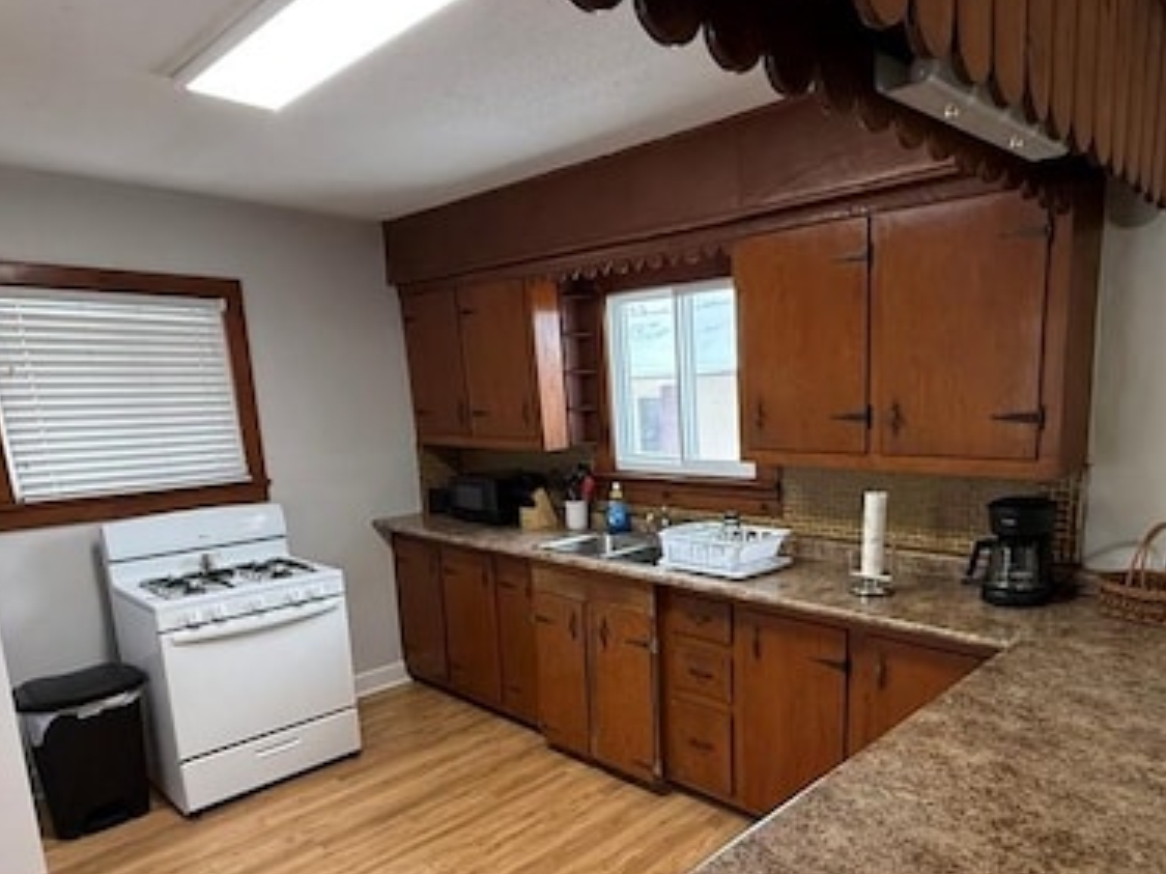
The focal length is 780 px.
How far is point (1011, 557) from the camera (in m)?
2.238
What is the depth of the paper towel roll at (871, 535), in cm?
247.7
